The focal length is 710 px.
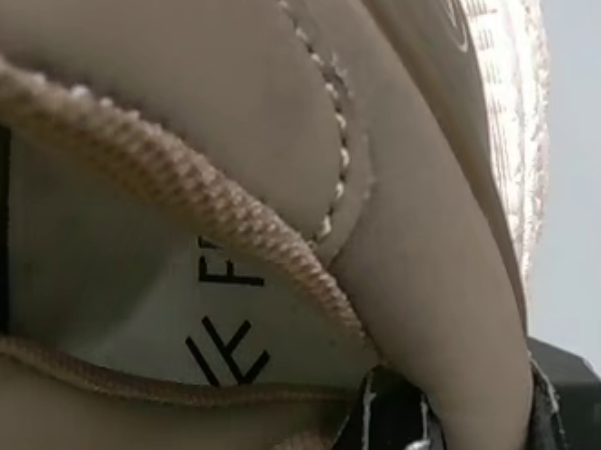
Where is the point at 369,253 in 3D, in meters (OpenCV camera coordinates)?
(0.006, 0.003, 0.064)

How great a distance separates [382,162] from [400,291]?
1.2 centimetres

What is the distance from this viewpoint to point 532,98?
115 mm

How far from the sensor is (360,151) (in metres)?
0.06

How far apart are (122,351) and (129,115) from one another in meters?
0.07

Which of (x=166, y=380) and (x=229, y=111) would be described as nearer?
(x=229, y=111)

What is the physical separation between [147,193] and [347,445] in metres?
0.03

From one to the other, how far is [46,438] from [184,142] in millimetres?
60

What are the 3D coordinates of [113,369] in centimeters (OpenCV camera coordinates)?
(-2.8, 2.2, 10.8)

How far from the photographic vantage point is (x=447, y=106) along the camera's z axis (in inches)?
2.73

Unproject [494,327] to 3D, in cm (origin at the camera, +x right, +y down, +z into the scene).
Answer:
(2.0, 1.0, 7.0)

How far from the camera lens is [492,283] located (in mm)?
69

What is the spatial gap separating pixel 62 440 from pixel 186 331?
2.4cm

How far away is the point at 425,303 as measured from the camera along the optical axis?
0.07 m

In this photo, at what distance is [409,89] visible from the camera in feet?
0.21

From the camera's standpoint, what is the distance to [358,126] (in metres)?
0.06

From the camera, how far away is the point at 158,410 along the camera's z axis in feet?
0.32

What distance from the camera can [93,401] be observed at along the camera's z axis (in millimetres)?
101

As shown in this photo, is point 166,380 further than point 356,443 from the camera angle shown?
Yes

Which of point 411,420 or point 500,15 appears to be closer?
point 411,420
